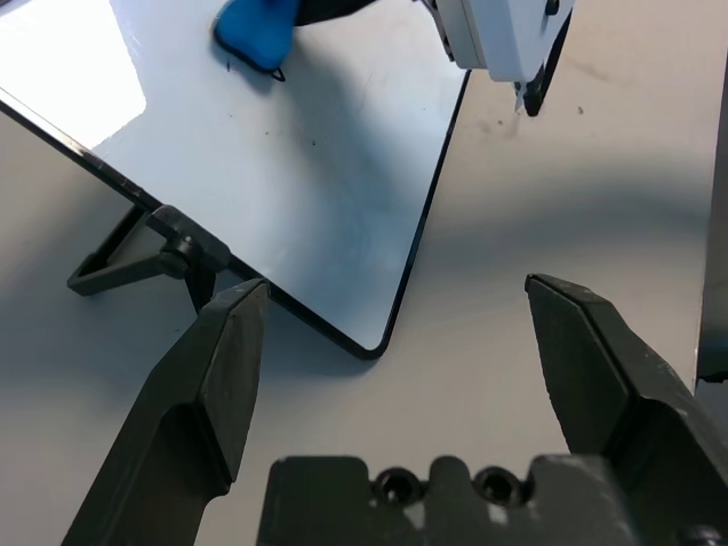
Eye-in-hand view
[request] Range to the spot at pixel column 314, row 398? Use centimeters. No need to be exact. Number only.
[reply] 15
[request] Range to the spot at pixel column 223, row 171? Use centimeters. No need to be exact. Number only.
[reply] 13
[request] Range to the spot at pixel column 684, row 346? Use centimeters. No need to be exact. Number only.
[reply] 17
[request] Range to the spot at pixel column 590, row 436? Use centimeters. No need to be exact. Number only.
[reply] 8
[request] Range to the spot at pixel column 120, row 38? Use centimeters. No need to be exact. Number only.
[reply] 12
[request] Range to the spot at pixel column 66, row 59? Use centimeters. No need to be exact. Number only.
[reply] 11
